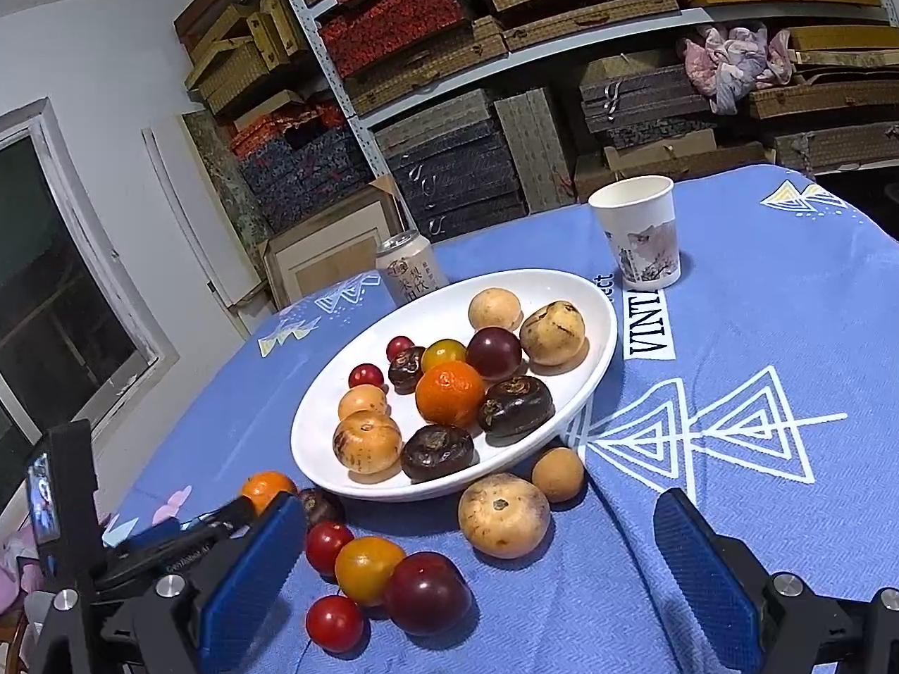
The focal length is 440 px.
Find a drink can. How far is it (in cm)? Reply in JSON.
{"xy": [408, 268], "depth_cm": 43.5}
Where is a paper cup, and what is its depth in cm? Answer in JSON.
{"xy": [640, 229], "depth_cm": 31.0}
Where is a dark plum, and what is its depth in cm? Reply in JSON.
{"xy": [426, 591], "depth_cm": 16.7}
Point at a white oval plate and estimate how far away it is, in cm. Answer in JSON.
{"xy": [317, 434], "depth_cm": 32.1}
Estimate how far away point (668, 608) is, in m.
0.146
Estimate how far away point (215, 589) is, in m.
0.067
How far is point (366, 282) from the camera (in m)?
0.626
